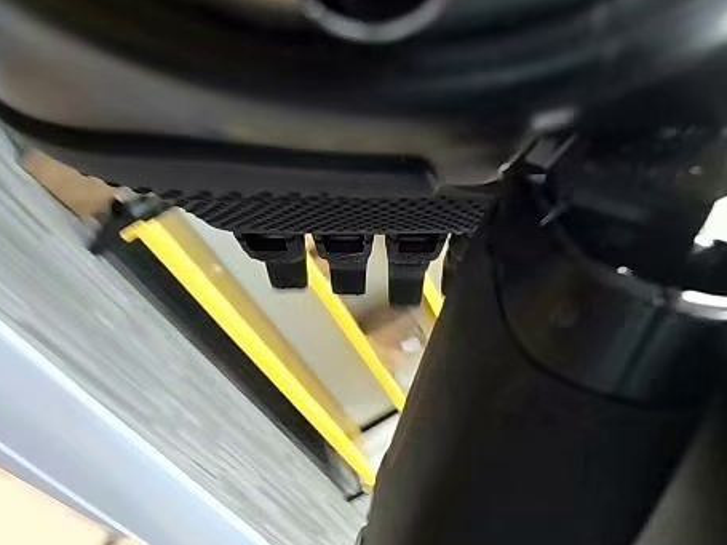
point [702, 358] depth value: 6.4 cm
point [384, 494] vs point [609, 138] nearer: point [609, 138]
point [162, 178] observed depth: 6.6 cm
